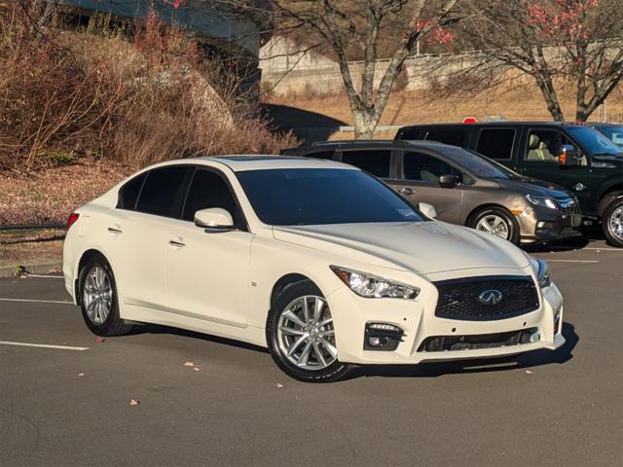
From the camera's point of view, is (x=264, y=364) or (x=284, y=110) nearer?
(x=264, y=364)

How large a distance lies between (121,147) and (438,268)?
18456 millimetres

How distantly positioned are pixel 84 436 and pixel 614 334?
5102 mm

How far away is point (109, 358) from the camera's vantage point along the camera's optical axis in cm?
838

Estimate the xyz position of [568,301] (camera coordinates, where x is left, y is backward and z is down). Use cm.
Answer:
(-270, -1138, 71)

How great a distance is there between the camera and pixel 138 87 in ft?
85.1

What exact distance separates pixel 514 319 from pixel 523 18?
23875 millimetres

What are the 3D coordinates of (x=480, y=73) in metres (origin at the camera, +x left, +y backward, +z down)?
(-5.48, -35.12, -5.19)

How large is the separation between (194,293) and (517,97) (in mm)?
59790

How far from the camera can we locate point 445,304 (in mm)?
6957

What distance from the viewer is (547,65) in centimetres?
3266

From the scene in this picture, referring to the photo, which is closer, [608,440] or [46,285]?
[608,440]

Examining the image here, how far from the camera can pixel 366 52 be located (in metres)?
25.2

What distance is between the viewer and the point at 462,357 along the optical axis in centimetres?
699

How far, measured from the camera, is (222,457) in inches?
221

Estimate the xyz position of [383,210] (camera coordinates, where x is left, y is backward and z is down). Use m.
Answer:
(-0.56, -8.53, -0.18)

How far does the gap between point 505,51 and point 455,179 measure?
1782 centimetres

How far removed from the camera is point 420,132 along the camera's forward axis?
19719mm

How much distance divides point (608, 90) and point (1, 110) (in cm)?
1877

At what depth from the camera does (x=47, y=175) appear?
2273cm

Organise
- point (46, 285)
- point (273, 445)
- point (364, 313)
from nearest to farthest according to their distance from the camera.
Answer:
1. point (273, 445)
2. point (364, 313)
3. point (46, 285)

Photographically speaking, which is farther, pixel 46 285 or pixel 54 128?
pixel 54 128

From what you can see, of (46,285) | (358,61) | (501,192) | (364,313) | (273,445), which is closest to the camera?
(273,445)
